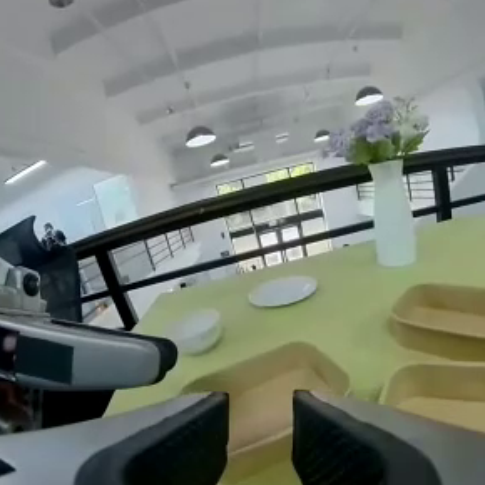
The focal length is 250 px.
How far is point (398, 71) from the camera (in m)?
3.856
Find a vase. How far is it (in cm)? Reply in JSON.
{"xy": [393, 228], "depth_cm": 52.3}
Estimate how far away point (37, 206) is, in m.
4.015
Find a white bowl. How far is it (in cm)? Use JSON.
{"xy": [198, 331], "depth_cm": 40.7}
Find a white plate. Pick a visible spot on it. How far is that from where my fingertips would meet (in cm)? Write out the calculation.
Where the fingertips would meet: pixel (243, 384), depth ≈ 10.7 cm
White plate: pixel (286, 290), depth ≈ 55.6 cm
Ahead = object depth − fingertip depth = 55.6 − 10.7 = 44.9 cm
Right of the fingertips ≈ 6.9 cm
Down from the fingertips ≈ 0.2 cm
Straight-line distance = √(ahead² + right² + down²) = √(44.9² + 6.9² + 0.2²) = 45.4 cm
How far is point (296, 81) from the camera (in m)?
4.304
